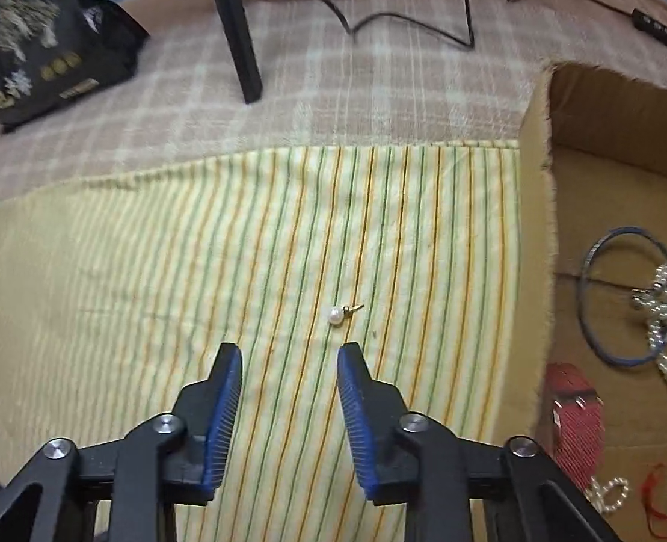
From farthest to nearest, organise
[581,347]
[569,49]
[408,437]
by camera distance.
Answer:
[569,49]
[581,347]
[408,437]

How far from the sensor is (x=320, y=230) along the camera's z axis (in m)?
0.20

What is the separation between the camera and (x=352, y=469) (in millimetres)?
161

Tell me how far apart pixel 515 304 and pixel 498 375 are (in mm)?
35

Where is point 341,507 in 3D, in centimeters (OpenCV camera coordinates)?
(0.7, 11.7, 15.7)

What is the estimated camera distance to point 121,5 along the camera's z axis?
32.3 cm

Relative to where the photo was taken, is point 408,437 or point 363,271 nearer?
point 408,437

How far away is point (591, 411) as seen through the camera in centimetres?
10.0

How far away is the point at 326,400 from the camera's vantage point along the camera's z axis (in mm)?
173

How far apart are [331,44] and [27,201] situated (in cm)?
29.7

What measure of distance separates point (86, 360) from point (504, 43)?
0.37 meters

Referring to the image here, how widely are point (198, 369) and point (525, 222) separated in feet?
0.61

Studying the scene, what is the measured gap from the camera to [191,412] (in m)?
0.08

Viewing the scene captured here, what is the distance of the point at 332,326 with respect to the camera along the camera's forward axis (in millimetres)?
182

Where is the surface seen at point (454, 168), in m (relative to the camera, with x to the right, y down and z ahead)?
(0.068, -0.055, 0.191)

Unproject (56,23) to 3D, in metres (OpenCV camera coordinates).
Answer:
(-0.227, -0.211, 0.193)

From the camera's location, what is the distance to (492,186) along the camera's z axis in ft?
0.61

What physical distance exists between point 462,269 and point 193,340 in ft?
0.48

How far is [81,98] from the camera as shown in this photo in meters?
0.28

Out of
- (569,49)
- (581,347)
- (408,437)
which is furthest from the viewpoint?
(569,49)

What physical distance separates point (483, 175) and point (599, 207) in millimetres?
73

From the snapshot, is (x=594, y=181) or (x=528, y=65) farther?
(x=528, y=65)

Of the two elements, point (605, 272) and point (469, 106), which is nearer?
point (605, 272)
